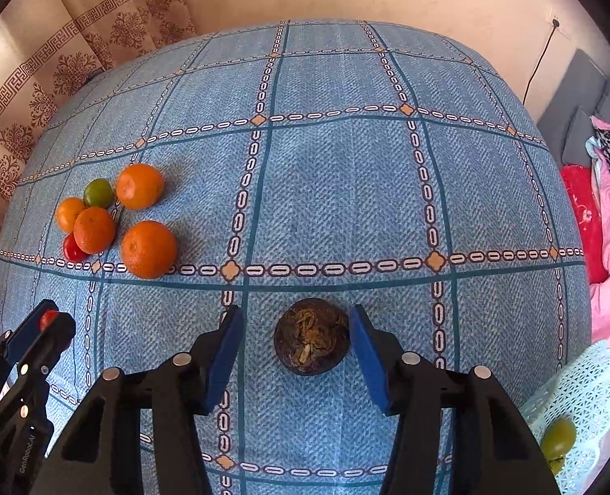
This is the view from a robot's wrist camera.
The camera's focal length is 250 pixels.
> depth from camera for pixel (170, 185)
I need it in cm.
about 17.7 cm
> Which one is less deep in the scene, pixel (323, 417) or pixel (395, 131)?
pixel (323, 417)
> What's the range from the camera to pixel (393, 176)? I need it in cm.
about 16.3 cm
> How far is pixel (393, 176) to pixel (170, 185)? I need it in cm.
about 17.0 cm
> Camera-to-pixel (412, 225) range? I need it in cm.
about 14.9 cm
